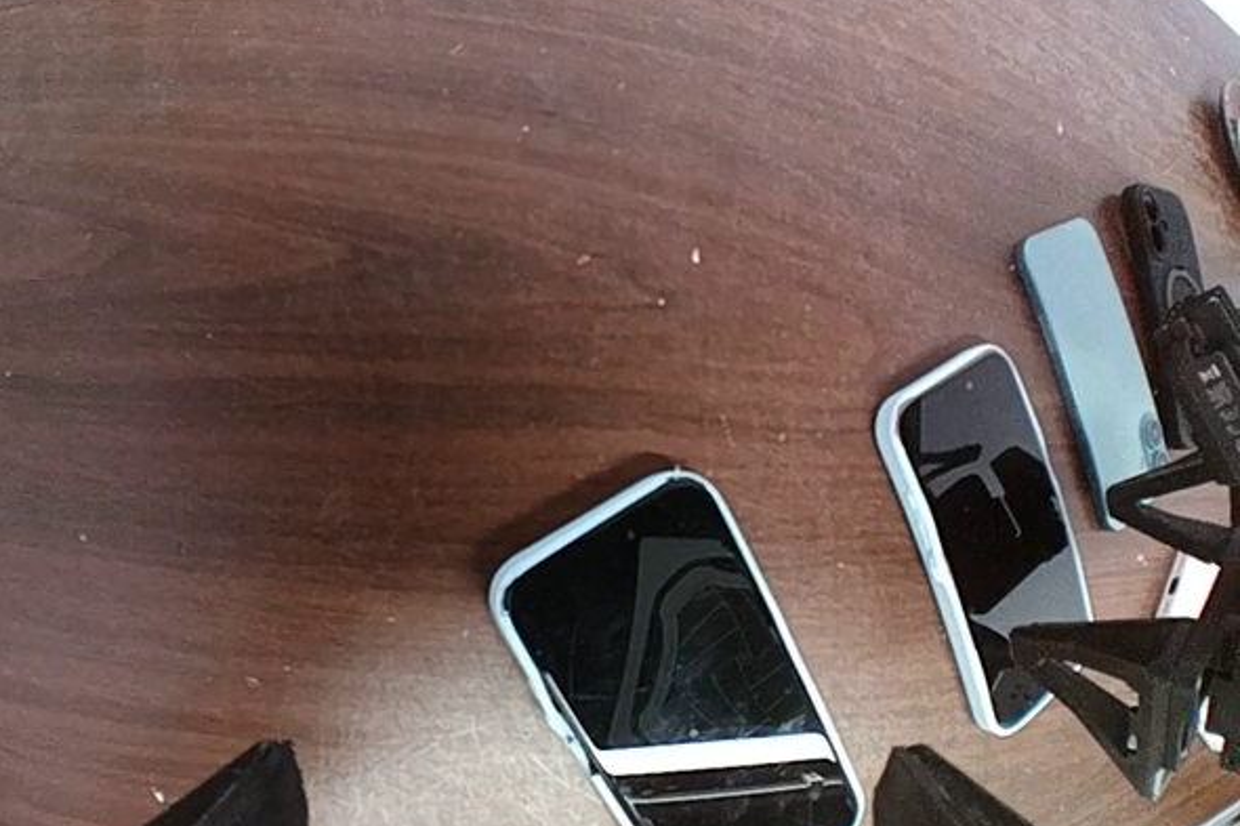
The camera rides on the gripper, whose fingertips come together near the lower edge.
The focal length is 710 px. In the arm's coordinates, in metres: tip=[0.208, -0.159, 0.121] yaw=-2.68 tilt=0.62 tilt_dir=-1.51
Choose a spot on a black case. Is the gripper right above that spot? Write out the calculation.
Black case: pixel (1167, 272)
Where the gripper would land: (490, 660)
Error right in the picture ≈ 0.357 m
Error up in the picture ≈ 0.171 m
Picture right, in the arm's axes = (cos(yaw), sin(yaw)) = (cos(-2.68), sin(-2.68)) = (-0.895, -0.445)
Picture up, in the arm's axes = (-sin(yaw), cos(yaw)) = (0.445, -0.895)
Move = error right × picture right + error up × picture up = 0.357 × (-0.895, -0.445) + 0.171 × (0.445, -0.895) = (-0.243, -0.312) m
New position = tip + move = (0.208, -0.159) + (-0.243, -0.312) = (-0.035, -0.471) m
Length of the move = √((-0.243)² + (-0.312)²) = 0.395 m
Lined up (within 0.02 m)? 0.395 ≥ 0.02, so no
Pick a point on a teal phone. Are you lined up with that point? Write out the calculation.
Teal phone: pixel (1064, 265)
Where the gripper would land: (490, 660)
Error right in the picture ≈ 0.258 m
Error up in the picture ≈ 0.158 m
Picture right, in the arm's axes = (cos(yaw), sin(yaw)) = (cos(-2.68), sin(-2.68)) = (-0.895, -0.445)
Picture up, in the arm's axes = (-sin(yaw), cos(yaw)) = (0.445, -0.895)
Move = error right × picture right + error up × picture up = 0.258 × (-0.895, -0.445) + 0.158 × (0.445, -0.895) = (-0.161, -0.256) m
New position = tip + move = (0.208, -0.159) + (-0.161, -0.256) = (0.047, -0.415) m
Length of the move = √((-0.161)² + (-0.256)²) = 0.302 m
Lined up (within 0.02 m)? 0.302 ≥ 0.02, so no
